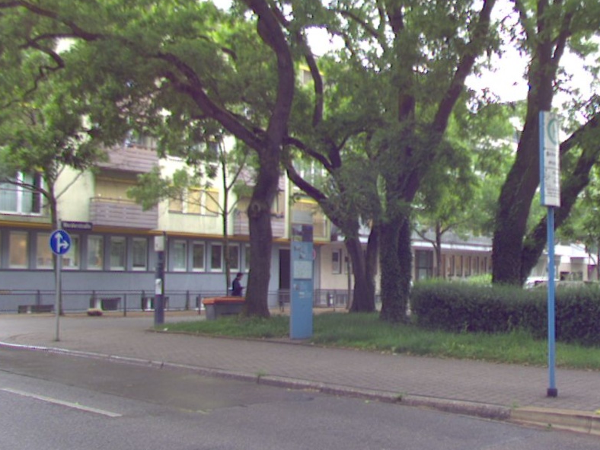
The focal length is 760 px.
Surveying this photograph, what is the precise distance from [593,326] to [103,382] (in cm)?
900

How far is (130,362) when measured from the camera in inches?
568

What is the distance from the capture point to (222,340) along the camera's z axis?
17.7 metres

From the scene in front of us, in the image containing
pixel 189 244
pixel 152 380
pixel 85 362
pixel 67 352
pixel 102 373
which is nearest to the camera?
pixel 152 380

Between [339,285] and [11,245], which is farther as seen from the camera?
[339,285]

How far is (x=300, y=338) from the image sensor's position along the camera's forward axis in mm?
16826

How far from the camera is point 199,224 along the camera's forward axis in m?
43.6

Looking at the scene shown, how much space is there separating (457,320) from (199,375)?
648 centimetres

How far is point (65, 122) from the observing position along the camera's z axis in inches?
1032

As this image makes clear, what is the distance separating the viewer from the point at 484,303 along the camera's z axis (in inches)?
625

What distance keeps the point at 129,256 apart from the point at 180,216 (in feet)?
11.1

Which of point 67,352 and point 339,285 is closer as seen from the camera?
point 67,352

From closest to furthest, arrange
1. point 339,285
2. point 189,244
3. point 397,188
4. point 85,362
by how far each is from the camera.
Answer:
point 85,362 → point 397,188 → point 189,244 → point 339,285

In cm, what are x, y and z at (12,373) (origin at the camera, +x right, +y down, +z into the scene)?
(-462, 236, 1284)

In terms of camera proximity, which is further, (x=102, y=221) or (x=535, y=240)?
(x=102, y=221)

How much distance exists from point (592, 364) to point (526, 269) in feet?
33.1

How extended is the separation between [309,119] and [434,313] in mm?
10286

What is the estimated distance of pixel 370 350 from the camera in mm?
14484

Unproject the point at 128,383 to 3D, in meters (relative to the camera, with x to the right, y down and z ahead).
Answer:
(-2.55, 2.33, 11.70)

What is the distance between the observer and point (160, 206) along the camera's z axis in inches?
1645

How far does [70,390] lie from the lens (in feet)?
35.7

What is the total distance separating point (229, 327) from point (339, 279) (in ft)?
113

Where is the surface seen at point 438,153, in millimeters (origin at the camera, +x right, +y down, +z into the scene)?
(3222, -1598, 17297)
